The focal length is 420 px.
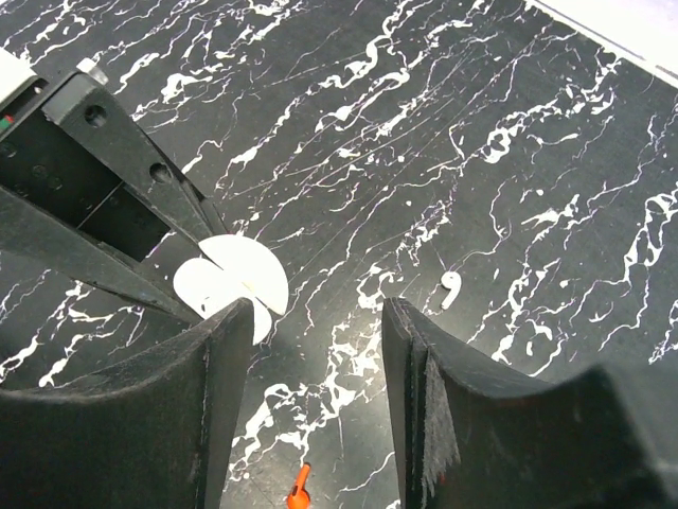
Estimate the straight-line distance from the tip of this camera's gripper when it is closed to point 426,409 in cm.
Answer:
7.0

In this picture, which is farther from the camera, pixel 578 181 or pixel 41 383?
pixel 578 181

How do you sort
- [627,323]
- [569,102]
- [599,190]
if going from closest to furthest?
1. [627,323]
2. [599,190]
3. [569,102]

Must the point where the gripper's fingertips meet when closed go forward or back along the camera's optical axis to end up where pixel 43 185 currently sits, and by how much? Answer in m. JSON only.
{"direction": "forward", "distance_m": 0.020}

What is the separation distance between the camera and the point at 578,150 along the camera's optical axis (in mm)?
409

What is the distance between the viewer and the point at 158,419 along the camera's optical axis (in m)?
0.067

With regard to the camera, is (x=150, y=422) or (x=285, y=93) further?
(x=285, y=93)

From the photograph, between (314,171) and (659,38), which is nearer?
(314,171)

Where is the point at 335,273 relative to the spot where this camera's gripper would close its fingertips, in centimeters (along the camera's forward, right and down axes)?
(22.8, 0.4, -0.4)

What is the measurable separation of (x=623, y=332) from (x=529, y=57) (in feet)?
0.981

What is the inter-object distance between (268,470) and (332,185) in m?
0.256

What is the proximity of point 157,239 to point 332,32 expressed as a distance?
1.147 ft

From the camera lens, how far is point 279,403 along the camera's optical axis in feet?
1.127

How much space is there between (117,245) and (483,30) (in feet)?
1.463

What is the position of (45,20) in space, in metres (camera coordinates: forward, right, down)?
(0.491, -0.351, -0.283)

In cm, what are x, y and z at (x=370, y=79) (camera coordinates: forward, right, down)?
(44.5, 3.3, -19.2)

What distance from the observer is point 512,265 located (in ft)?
1.226

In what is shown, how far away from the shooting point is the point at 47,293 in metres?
0.382

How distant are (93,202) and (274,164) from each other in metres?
0.239

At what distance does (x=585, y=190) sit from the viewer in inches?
15.54

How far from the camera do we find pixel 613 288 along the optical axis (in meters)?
0.363

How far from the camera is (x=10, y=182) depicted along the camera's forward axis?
15.9 cm

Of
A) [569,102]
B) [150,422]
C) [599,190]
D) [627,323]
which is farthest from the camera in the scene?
[569,102]

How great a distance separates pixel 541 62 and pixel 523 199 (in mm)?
170

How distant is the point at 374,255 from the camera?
0.382 metres

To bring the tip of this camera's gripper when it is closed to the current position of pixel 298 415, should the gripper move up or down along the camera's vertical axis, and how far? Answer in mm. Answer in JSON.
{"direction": "down", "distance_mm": 111}

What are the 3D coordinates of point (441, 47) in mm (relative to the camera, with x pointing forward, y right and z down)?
(456, 112, -233)
